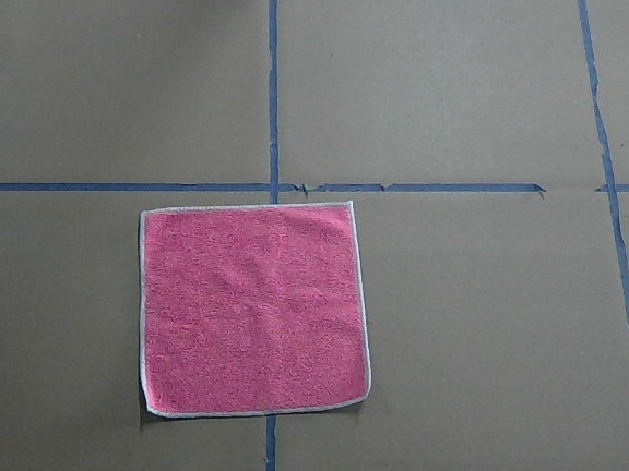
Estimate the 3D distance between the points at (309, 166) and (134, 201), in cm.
21.0
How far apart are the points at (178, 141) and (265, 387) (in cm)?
32.2
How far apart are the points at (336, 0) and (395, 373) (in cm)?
49.6
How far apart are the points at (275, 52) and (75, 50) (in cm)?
25.3
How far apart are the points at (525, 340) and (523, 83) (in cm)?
33.1
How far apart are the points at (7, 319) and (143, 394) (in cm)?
17.6
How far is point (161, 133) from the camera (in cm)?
92.6
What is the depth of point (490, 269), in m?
0.864
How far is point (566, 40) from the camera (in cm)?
97.7
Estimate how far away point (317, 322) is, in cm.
83.6
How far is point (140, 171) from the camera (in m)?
0.902
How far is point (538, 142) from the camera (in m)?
0.927
